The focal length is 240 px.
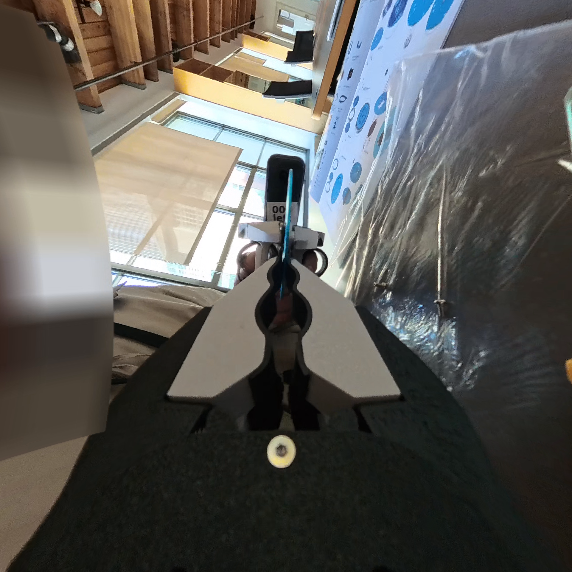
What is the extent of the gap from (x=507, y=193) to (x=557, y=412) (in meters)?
0.07

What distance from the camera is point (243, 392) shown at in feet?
0.22

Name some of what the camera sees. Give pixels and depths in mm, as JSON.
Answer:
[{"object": "thin round plate", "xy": [287, 229], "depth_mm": 143}]

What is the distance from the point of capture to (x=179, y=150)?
311.4 centimetres

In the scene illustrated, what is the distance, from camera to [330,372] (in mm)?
70

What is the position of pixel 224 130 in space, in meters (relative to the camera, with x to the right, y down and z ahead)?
(-1.110, -2.818, 4.353)

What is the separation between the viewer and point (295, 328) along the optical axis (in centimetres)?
33.3

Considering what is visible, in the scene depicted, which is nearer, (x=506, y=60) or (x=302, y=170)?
(x=506, y=60)

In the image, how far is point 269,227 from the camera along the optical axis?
17.4 centimetres

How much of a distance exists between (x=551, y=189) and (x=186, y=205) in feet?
9.46

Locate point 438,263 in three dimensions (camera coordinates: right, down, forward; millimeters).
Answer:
(73, -11, 115)

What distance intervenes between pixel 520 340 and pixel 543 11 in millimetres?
123

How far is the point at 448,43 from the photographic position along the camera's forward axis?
0.14 meters

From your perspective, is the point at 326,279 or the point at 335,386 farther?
the point at 326,279

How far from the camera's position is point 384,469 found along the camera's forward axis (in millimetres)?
47

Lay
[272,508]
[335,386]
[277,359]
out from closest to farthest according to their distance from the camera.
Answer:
[272,508]
[335,386]
[277,359]

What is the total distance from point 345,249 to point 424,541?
0.22 m

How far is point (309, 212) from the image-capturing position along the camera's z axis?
1.591ft
